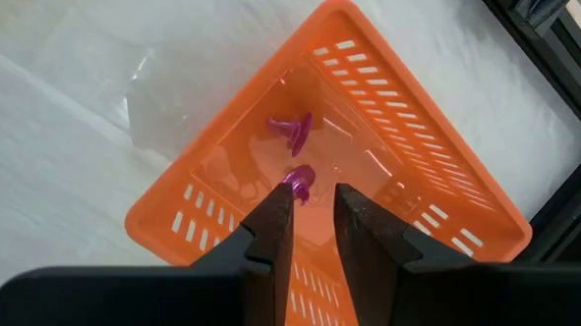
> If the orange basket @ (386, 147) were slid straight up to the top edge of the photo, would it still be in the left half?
no
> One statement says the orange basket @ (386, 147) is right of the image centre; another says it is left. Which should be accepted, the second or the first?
the first
